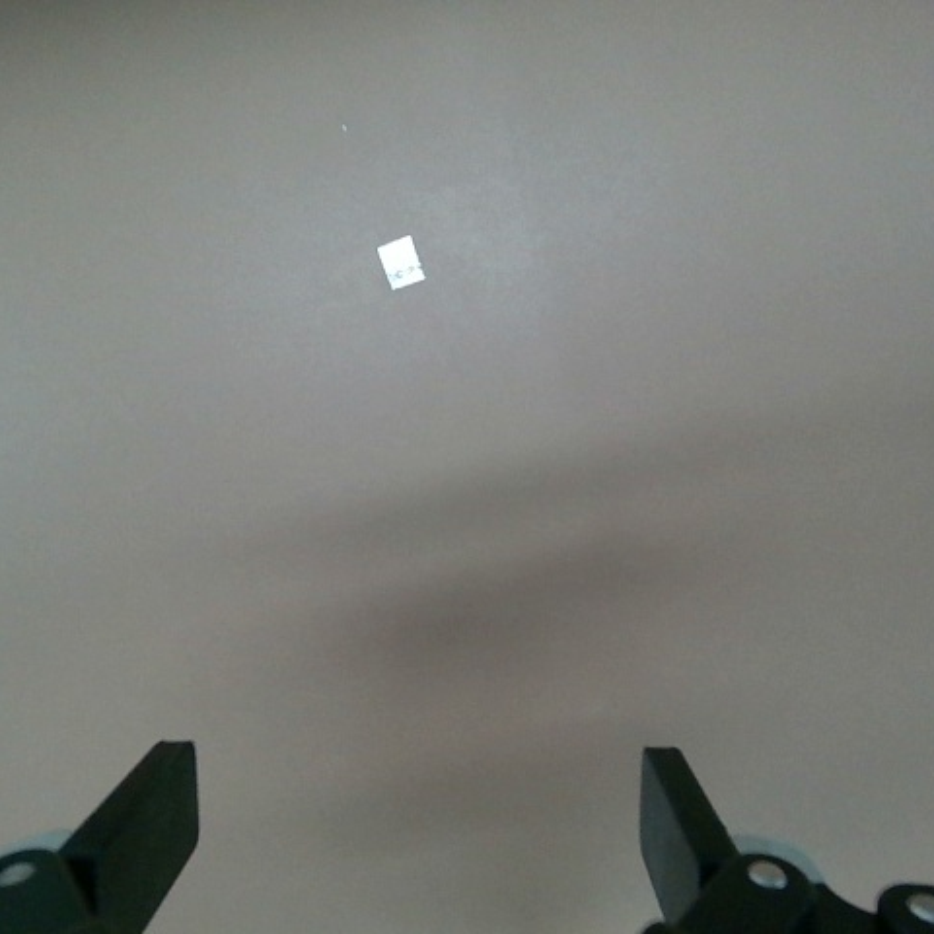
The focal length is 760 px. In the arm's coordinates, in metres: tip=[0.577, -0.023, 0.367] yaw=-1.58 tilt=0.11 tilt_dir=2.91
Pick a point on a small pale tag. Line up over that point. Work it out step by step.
Small pale tag: at (401, 263)
Where the gripper would land: (467, 460)
Error right in the image ≈ -0.040 m
Error up in the image ≈ 0.133 m
Image right, in the arm's axes = (cos(yaw), sin(yaw)) = (cos(-1.58), sin(-1.58)) = (-0.009, -1.000)
Image up, in the arm's axes = (-sin(yaw), cos(yaw)) = (1.000, -0.009)
Move = error right × image right + error up × image up = -0.040 × (-0.009, -1.000) + 0.133 × (1.000, -0.009) = (0.133, 0.039) m
New position = tip + move = (0.577, -0.023) + (0.133, 0.039) = (0.710, 0.016) m
Distance to move = √(0.133² + 0.039²) = 0.139 m
Lined up to begin with (within 0.02 m)? 0.139 ≥ 0.02, so no
